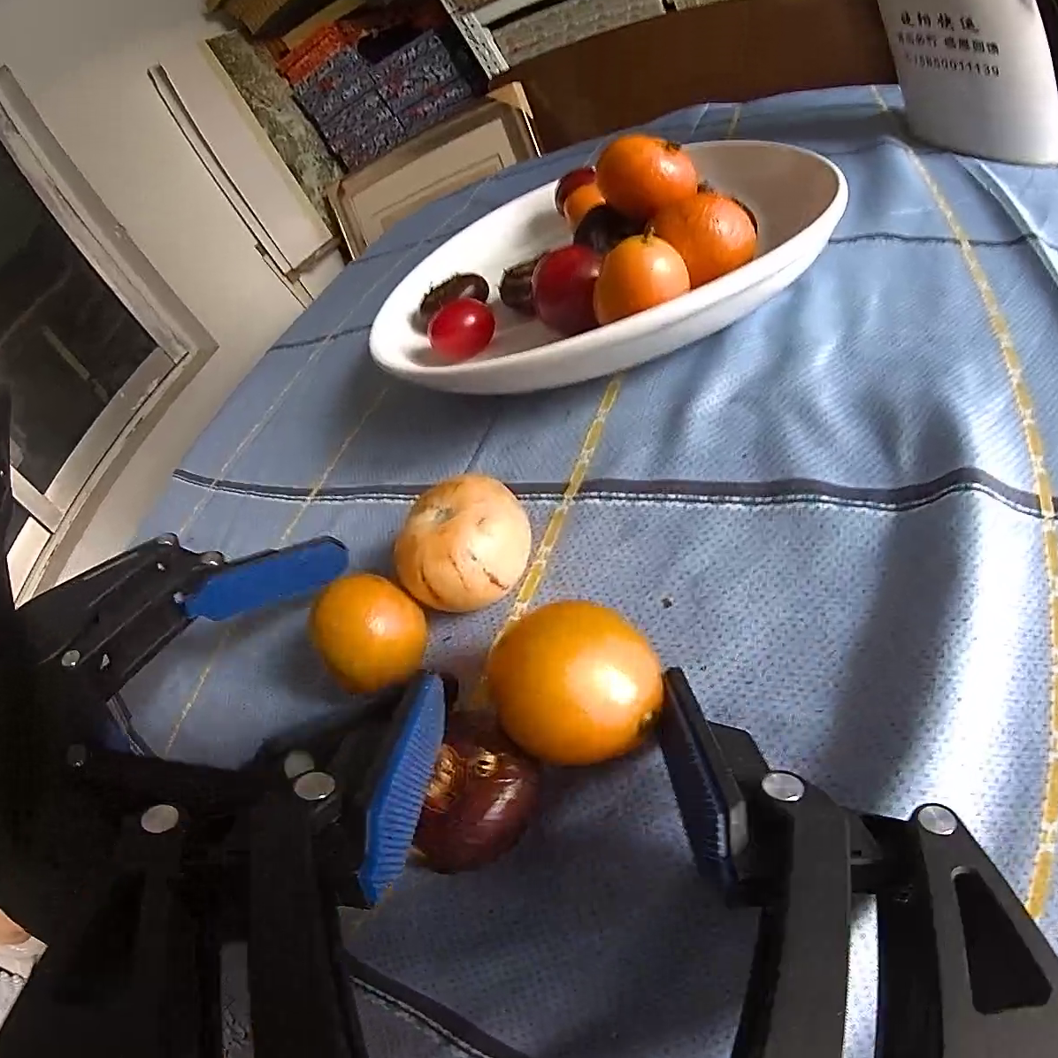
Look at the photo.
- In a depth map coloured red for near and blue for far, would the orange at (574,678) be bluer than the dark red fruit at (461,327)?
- No.
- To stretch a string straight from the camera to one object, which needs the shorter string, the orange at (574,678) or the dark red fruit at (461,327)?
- The orange.
